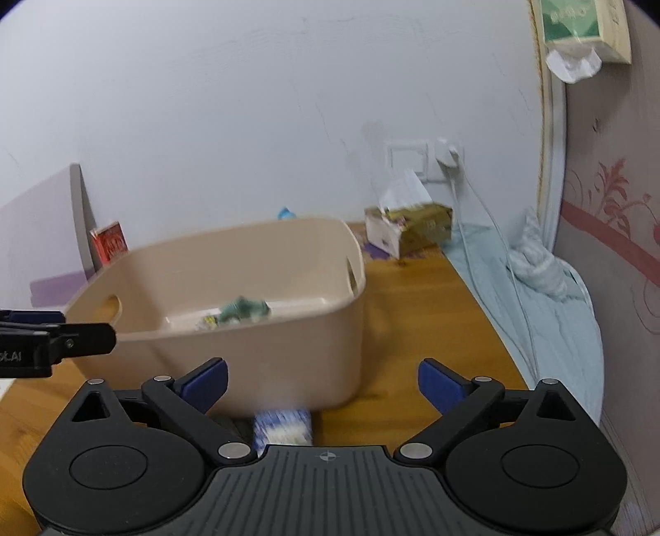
Query: What's the depth of the bin located at (x=288, y=354) in this frame? Reply in plain English.
Result: The range from the camera to the bin located at (x=288, y=354) is 20.4cm.
Query: I need to know which of the blue packet located at (x=281, y=428) and point (x=185, y=99) is farther from the camera. Reply in plain English.
Result: Of the blue packet located at (x=281, y=428) and point (x=185, y=99), the one sitting further away is point (x=185, y=99).
Query: Depth of point (x=526, y=352) from the viewer? Reply in plain English.
Result: Relative to the camera, point (x=526, y=352) sits at a depth of 39.1cm.
Query: Looking at this photo, what's the depth of point (x=274, y=181)? Reply in plain English.
Result: Point (x=274, y=181) appears at a camera distance of 62.7cm.
Query: whats closer to the camera point (x=140, y=403) or point (x=218, y=312)
Reply in plain English.
Result: The nearer to the camera, of point (x=140, y=403) and point (x=218, y=312), is point (x=140, y=403).
Query: Looking at this photo, what's the depth of point (x=522, y=116)? Reply in plain English.
Result: In this image, the depth of point (x=522, y=116) is roughly 51.6cm.
